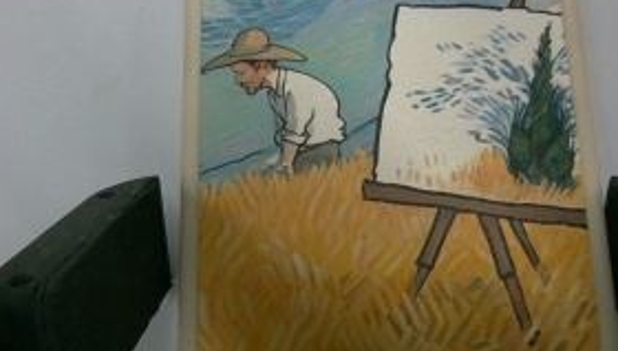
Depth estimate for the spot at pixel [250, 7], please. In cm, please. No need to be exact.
That's 10 cm.
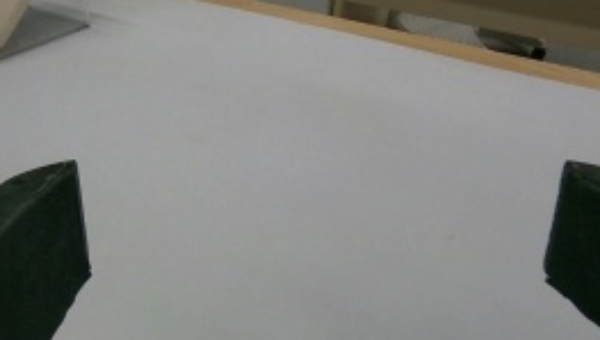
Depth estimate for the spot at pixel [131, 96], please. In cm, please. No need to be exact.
That's 33 cm.
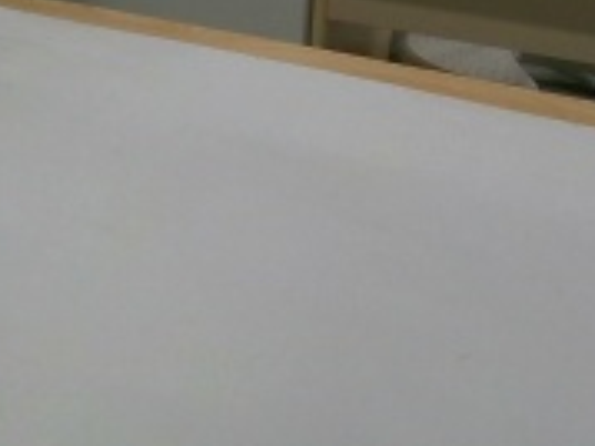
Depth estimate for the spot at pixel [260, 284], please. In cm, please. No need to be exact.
That's 28 cm.
